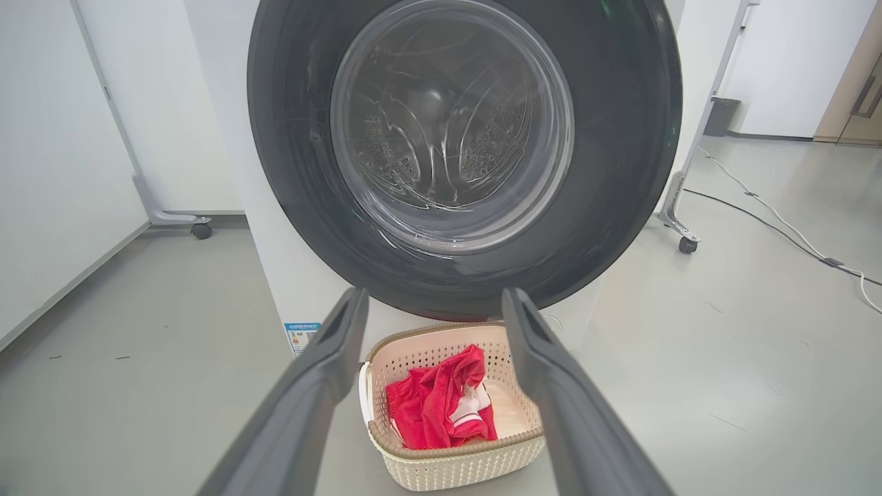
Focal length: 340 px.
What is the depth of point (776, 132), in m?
2.77
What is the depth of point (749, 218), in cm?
138.6
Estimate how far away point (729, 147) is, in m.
2.45
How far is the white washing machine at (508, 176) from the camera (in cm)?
42.3
